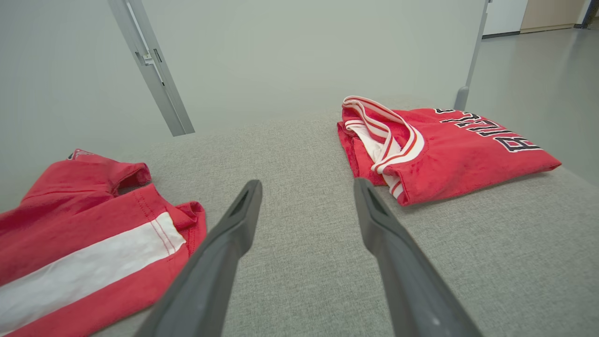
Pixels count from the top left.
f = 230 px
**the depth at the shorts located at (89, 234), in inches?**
~7.5 inches

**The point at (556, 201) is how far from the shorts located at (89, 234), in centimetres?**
~43.4 centimetres

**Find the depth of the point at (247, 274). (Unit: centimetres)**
~18.7 centimetres

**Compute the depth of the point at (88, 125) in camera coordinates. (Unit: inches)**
~27.0 inches

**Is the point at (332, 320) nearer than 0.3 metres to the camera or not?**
yes

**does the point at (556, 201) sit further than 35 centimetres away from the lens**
no

